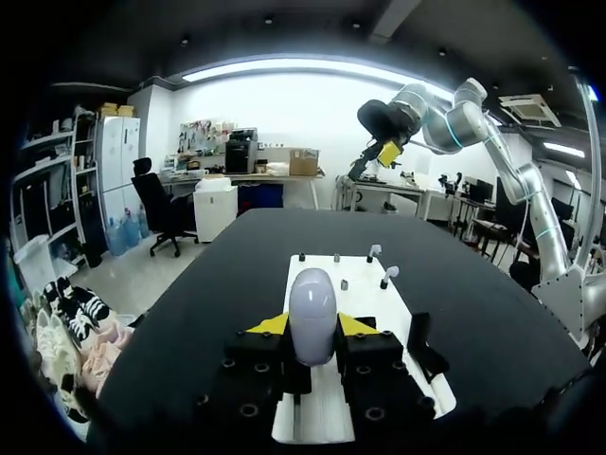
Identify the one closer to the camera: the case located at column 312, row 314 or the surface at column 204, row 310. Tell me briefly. The case located at column 312, row 314 is in front.
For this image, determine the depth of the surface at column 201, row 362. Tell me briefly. Somewhere near 0.15m.
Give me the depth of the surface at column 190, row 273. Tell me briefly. Around 0.29m.
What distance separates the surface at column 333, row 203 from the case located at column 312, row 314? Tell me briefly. Roughly 3.13m in a straight line.
